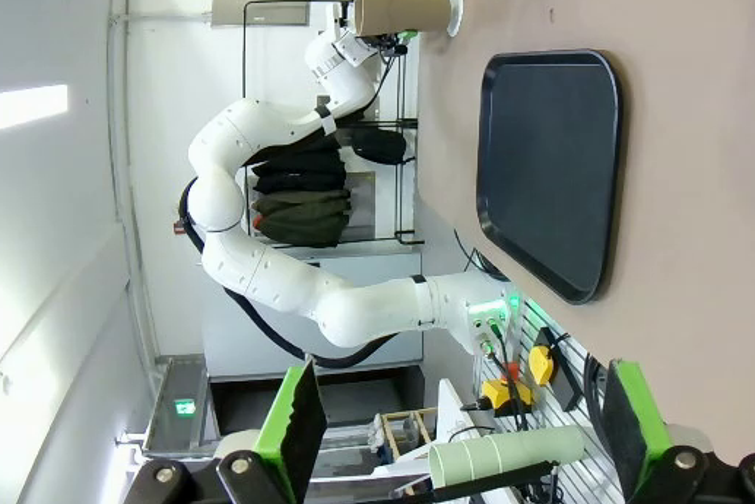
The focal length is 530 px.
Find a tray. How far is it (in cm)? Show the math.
Position in the image: (552, 104)
Endpoints: (542, 281), (554, 52)
Size in the image = √((554 − 542)² + (281 − 52)²) = 229 px
Physical size ≈ 26.6 cm
Depth = focal length × physical size / size in the image = 530 × 26.6 / 229 = 61.6 cm
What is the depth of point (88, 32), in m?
2.846
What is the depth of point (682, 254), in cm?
40.1
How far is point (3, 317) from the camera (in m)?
1.781
